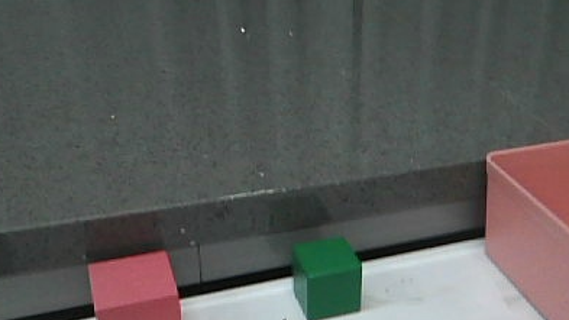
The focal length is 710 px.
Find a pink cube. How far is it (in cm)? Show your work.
Position in the image: (136, 303)
Opposite edges: (98, 317), (178, 301)
Span in the image = √((178 − 98)² + (317 − 301)²) = 82 px
Real span ≈ 5.7 cm
Distance from the camera = focal length × real span / span in the image = 710 × 5.7 / 82 = 49.4 cm
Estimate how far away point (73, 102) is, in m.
0.731
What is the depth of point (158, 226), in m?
0.577
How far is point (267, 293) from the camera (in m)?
0.637
